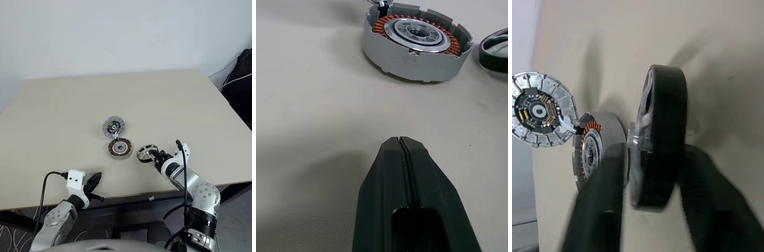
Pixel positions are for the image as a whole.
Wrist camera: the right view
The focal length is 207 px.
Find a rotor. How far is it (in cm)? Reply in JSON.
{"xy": [661, 132], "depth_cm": 7.3}
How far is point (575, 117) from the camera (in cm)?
24.2
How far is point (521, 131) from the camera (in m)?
0.24
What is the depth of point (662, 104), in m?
0.07
